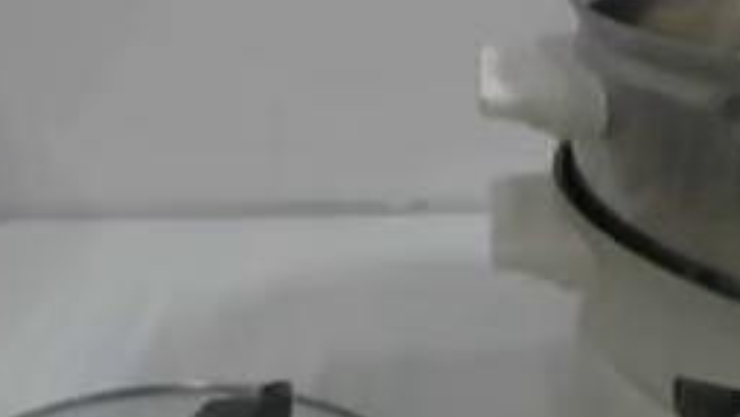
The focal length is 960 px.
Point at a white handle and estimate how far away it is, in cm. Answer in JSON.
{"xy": [540, 91], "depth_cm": 33.8}
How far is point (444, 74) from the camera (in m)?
0.696
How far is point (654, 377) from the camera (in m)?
0.335
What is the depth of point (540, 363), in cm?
52.7
